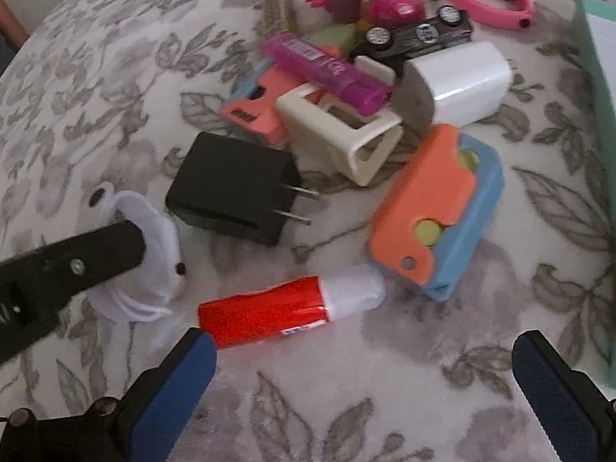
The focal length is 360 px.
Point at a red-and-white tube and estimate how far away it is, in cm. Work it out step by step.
Location: (286, 308)
Edges: (286, 282), (298, 331)
Size in the image = √((298 - 286)² + (331 - 282)²) = 50 px
True size ≈ 1.9 cm
Depth = focal length × true size / size in the image = 360 × 1.9 / 50 = 13.7 cm
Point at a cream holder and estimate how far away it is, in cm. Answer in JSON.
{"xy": [343, 137], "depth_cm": 14.2}
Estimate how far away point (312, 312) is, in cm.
13.0
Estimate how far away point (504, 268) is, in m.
0.145
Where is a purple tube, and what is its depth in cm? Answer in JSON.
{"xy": [326, 65], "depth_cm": 15.5}
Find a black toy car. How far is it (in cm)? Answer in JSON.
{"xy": [419, 36], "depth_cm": 16.3}
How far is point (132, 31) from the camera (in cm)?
26.0
